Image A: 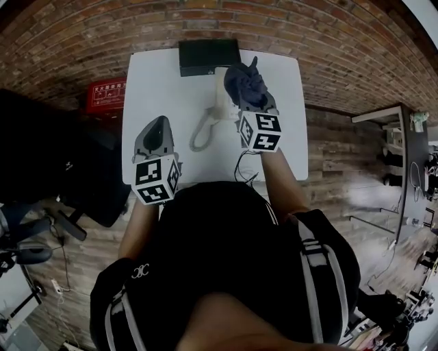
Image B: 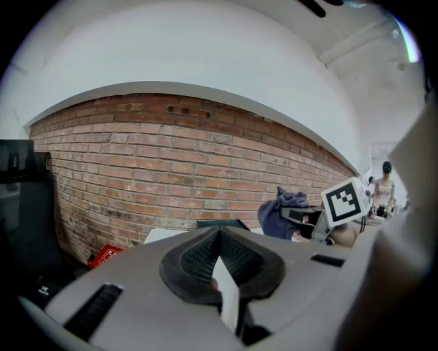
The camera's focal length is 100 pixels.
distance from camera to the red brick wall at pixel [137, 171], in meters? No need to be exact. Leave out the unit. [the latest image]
0.44
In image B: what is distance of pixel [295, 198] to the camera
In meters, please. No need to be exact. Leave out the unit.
0.21
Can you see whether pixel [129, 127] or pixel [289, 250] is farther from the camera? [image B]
pixel [129, 127]
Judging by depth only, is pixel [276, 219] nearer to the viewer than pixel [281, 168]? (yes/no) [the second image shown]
Yes.
